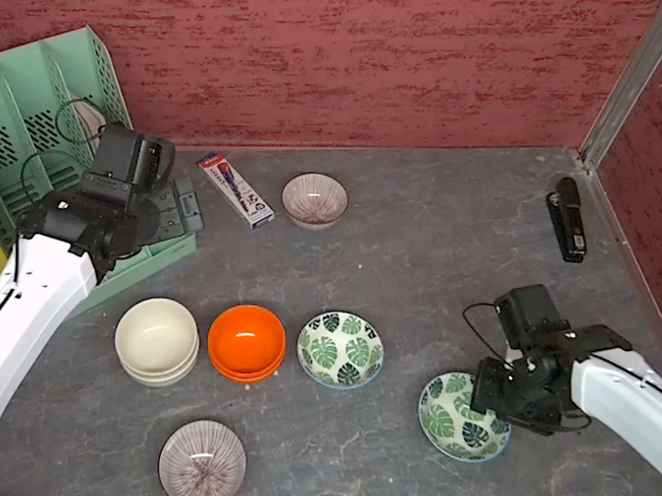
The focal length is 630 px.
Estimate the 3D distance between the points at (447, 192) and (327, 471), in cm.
57.1
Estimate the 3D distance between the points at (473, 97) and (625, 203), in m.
0.348
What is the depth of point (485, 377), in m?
0.795
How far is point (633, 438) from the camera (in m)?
0.547
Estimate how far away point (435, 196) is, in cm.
117.1
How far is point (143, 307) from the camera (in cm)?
90.6
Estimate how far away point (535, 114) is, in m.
1.204
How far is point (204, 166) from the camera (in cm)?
119.5
